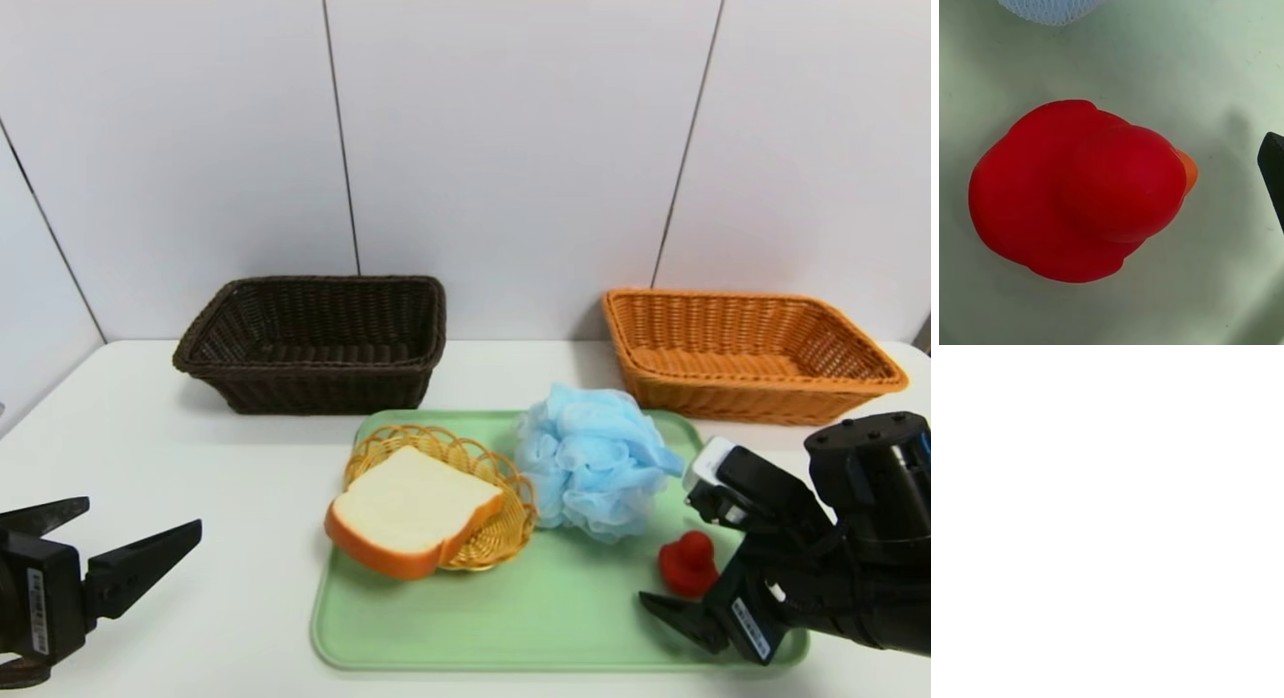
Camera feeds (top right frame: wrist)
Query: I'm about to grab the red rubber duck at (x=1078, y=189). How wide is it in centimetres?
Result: about 4.5 centimeters
